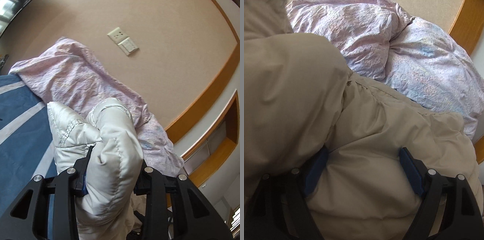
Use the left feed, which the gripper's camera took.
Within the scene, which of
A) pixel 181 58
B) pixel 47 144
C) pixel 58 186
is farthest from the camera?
pixel 181 58

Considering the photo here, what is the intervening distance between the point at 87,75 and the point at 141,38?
39.6 cm

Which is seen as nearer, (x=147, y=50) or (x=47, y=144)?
(x=47, y=144)

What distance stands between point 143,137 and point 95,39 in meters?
0.597

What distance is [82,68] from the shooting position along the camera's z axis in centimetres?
43.5

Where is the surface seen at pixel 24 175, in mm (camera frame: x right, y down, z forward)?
(-196, 119, 151)

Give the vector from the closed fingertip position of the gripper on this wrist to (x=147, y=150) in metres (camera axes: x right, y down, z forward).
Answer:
(0.169, 0.137, 0.488)

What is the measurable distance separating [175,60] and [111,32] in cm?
41.3

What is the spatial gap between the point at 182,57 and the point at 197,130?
1.867 ft

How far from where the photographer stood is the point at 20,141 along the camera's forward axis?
0.196 m

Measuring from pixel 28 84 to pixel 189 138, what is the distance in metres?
1.066

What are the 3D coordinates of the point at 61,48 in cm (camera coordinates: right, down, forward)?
(-25.5, -32.1, 38.6)

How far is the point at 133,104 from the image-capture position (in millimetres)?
544

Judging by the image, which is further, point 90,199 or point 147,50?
point 147,50

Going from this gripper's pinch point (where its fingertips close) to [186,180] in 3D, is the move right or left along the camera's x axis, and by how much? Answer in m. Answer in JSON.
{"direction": "right", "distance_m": 0.059}

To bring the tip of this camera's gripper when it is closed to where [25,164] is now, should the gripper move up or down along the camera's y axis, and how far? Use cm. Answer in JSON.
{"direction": "down", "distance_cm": 6.5}

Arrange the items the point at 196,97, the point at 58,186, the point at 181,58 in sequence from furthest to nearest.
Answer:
the point at 196,97, the point at 181,58, the point at 58,186

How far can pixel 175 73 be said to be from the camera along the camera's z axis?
0.616m

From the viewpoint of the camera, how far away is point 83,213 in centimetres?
6.0

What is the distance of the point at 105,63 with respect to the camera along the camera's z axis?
55.1cm

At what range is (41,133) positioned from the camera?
11.21 inches

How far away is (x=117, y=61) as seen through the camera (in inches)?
21.97

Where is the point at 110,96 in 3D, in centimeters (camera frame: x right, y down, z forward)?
(-4.2, -10.1, 48.2)

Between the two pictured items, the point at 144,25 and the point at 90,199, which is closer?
the point at 90,199

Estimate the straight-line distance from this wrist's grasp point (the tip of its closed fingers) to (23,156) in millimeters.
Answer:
220

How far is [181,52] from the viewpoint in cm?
57.0

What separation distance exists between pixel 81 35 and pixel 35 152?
610 mm
